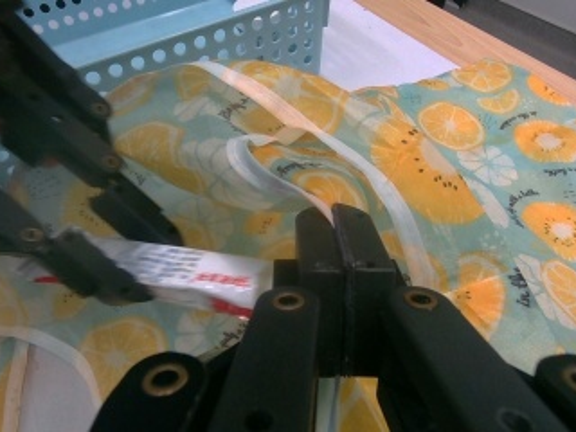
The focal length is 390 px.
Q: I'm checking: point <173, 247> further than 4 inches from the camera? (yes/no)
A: Yes
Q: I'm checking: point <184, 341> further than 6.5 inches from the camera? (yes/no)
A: Yes
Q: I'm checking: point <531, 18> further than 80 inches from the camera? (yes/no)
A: No
